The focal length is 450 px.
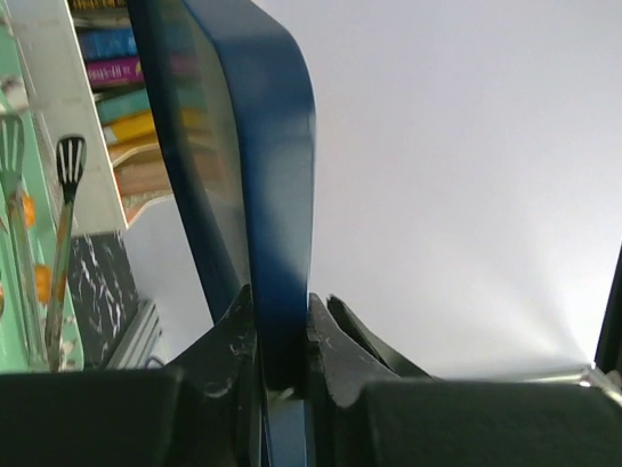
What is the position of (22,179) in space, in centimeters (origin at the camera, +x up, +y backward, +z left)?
(5.7, -45.9, 30.8)

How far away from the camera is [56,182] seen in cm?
52.8

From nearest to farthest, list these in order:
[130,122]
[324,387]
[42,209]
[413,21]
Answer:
[324,387], [42,209], [130,122], [413,21]

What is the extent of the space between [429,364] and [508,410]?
1.00 meters

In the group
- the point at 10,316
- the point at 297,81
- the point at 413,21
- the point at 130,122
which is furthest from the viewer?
the point at 413,21

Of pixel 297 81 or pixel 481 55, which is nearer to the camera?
pixel 297 81

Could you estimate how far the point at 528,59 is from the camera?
0.75 m

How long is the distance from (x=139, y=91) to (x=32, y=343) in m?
0.30

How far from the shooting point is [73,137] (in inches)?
19.86

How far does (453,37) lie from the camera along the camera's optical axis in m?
0.73

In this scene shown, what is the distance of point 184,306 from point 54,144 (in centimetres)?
45.1

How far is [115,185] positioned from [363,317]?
1.841 feet

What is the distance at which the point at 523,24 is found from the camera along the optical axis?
2.406 ft

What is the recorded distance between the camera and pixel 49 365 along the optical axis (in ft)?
1.51

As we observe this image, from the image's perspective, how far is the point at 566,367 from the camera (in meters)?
0.99

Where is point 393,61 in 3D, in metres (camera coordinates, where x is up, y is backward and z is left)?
(0.284, -0.741, -0.135)

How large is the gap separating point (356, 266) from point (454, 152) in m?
0.28

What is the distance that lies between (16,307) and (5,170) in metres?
0.14

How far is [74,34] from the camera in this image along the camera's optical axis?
47.0cm

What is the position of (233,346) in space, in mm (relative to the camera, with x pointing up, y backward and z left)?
(-24, -94, 17)

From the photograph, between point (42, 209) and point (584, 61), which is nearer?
point (42, 209)

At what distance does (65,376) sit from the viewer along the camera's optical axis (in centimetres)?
3.3
